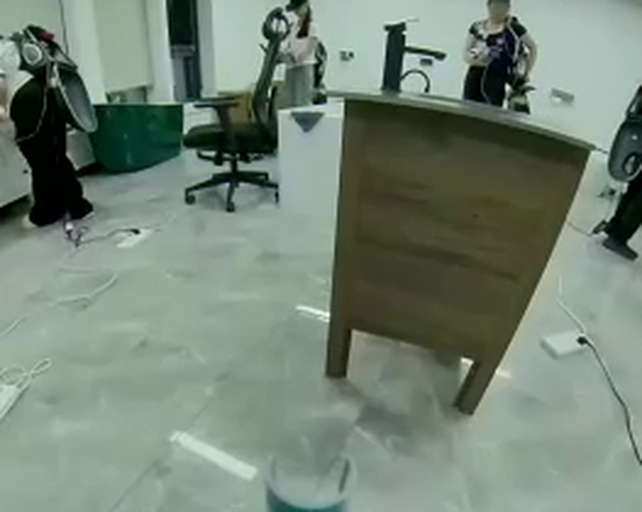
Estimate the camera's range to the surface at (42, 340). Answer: 3.9 feet
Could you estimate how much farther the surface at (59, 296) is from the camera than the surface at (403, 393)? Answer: 1.4 feet
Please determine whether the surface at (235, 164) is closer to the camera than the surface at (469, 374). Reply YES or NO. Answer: NO
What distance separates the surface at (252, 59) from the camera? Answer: 16.5 feet
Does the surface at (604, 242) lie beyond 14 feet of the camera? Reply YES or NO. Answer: NO
